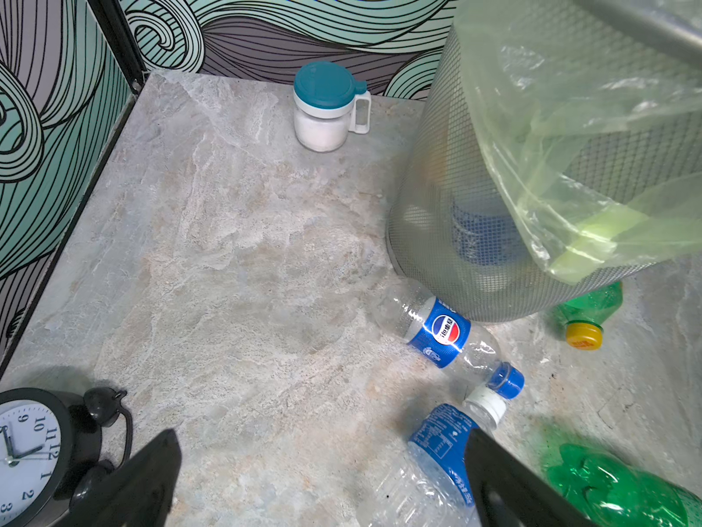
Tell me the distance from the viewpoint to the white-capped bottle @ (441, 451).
0.250 meters

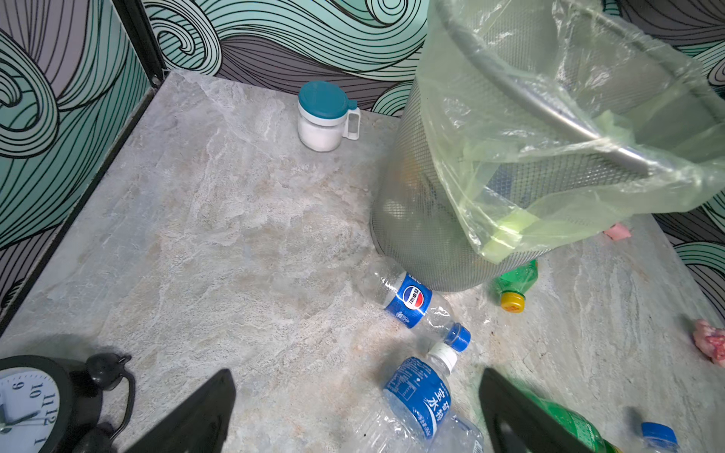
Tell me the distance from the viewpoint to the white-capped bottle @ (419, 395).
0.263 meters

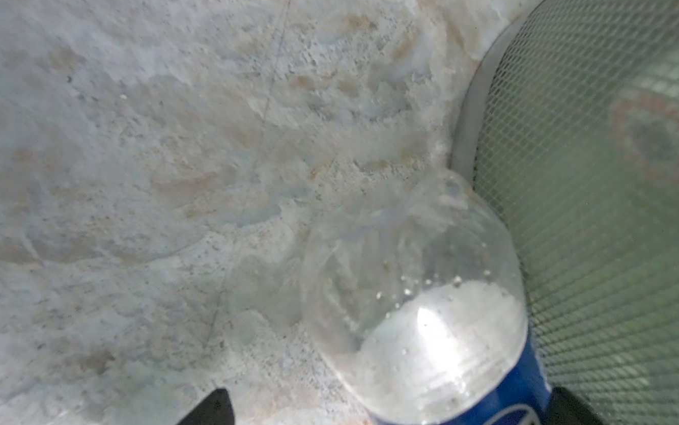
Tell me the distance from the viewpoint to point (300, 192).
0.125 meters

